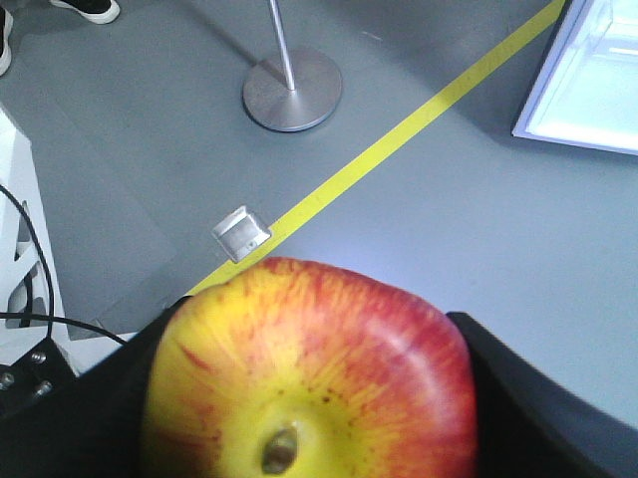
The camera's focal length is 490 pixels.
1. Which one's further back, pixel (95, 27) or pixel (493, 129)?
a: pixel (95, 27)
b: pixel (493, 129)
a
2. From where this photo was taken, how far away is pixel (205, 262)?
a: 58 cm
b: 84 cm
c: 40 cm
d: 122 cm
d
3. Estimate the true distance between pixel (468, 285) and pixel (182, 53).
a: 110 cm
b: 229 cm
a
4. depth of pixel (182, 53)
a: 153 cm
b: 94 cm
c: 57 cm
a
5. What depth would a depth sensor at the camera report for pixel (178, 156)?
a: 540 cm
b: 136 cm
c: 271 cm
d: 69 cm
b
